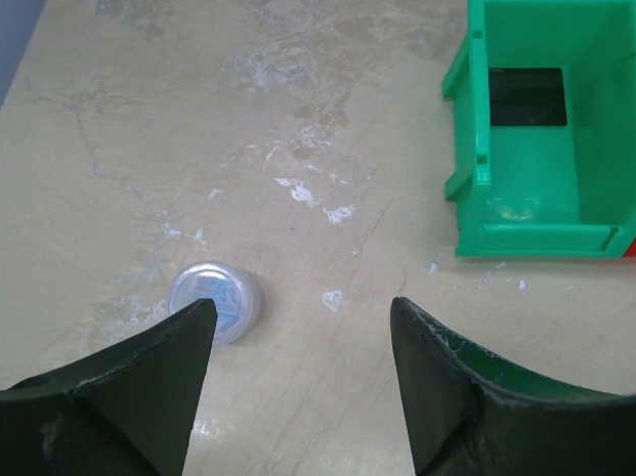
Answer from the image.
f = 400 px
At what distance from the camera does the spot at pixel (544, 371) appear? Around 30.1 centimetres.
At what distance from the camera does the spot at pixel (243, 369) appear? Around 31.5 centimetres.
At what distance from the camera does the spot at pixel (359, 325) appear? Around 31.5 centimetres.
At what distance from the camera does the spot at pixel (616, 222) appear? Around 27.5 centimetres.
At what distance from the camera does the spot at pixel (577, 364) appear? Around 30.1 centimetres.
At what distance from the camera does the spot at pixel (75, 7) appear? Around 38.0 centimetres.
